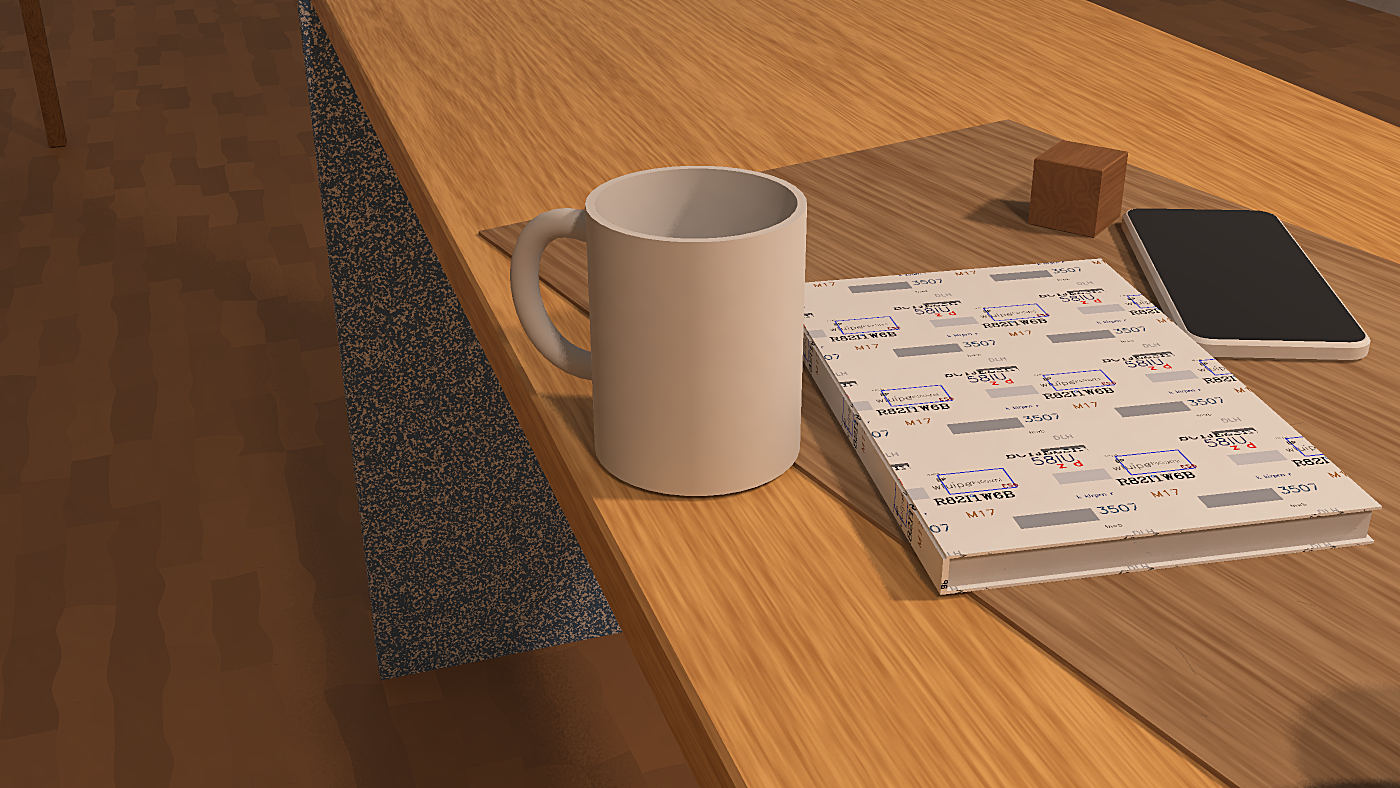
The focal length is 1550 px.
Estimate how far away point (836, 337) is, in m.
0.581
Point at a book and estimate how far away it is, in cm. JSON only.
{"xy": [1061, 429], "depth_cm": 51.6}
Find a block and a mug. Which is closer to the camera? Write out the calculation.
Block: pixel (1077, 188), depth ≈ 70.2 cm
Mug: pixel (683, 323), depth ≈ 47.6 cm
Compare the depths: 47.6 < 70.2
Closer to the camera: mug
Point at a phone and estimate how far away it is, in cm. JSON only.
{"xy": [1242, 286], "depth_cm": 63.6}
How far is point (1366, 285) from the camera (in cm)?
65.7
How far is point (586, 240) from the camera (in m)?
0.516
